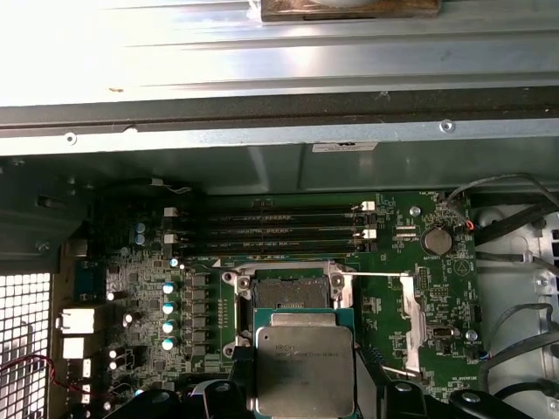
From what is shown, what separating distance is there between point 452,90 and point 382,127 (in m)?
0.029

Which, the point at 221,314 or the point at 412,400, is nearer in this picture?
the point at 412,400

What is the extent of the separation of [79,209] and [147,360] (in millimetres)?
124

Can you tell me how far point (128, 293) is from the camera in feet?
0.881

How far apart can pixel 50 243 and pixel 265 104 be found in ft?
0.568

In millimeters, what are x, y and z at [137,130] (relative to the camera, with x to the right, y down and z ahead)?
(-53, -31, 127)

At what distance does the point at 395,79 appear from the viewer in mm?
295

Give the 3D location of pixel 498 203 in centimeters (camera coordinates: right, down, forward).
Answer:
(18.0, -0.9, 28.2)

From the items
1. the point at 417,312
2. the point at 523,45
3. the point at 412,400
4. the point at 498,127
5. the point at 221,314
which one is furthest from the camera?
the point at 523,45

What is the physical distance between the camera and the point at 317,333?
15.0 cm

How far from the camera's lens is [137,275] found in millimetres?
269

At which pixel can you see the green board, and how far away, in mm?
(132,289), 269 mm

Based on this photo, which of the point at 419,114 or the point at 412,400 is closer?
the point at 412,400

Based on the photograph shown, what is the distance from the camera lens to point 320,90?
297 mm

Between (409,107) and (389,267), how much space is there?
16.6 centimetres

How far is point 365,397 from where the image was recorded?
127mm

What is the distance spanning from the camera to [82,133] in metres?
0.127

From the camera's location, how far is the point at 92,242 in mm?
262
